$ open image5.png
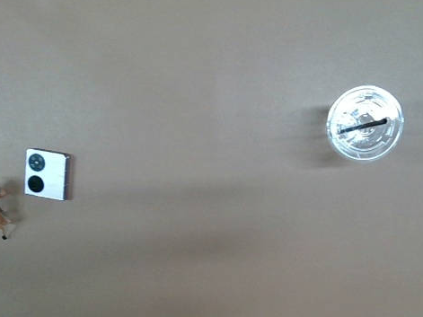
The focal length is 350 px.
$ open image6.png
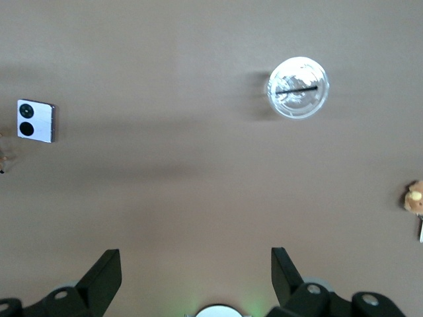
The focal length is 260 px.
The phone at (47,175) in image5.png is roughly 0.082m across.
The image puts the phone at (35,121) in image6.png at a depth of 0.561m.
